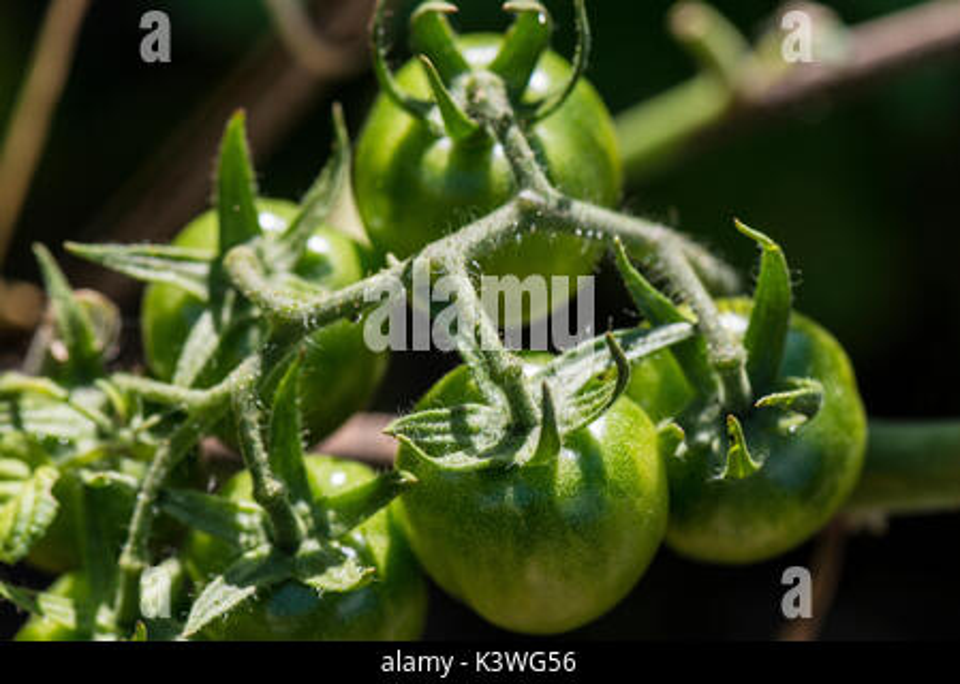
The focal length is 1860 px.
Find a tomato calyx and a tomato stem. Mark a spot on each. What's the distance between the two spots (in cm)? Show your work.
Tomato calyx: pixel (556, 413), depth ≈ 20.4 cm
Tomato stem: pixel (261, 464), depth ≈ 21.0 cm
Difference across the image ≈ 3.3 cm
Depth difference = 21.0 - 20.4 = 0.6 cm
Total distance = sqrt(difference across the image^2 + depth difference^2) = sqrt(3.3^2 + 0.6^2) = 3.4 cm
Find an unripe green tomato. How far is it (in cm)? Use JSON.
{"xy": [482, 174], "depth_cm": 23.0}
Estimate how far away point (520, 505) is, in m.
0.209
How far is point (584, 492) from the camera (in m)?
0.210
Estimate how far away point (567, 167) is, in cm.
23.3
